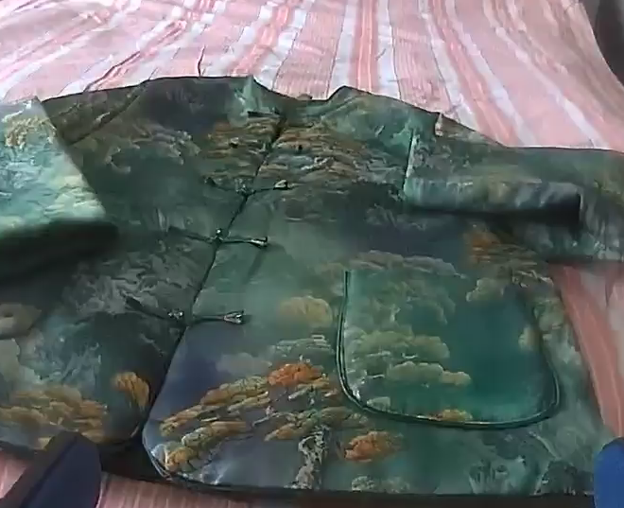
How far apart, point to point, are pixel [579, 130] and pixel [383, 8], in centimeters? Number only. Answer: 78.4
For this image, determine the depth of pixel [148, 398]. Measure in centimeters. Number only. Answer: 29.0
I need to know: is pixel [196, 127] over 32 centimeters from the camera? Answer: Yes
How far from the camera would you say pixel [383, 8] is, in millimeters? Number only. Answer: 1384
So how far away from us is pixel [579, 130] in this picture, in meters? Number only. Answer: 0.766
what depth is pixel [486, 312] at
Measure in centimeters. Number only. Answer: 37.0
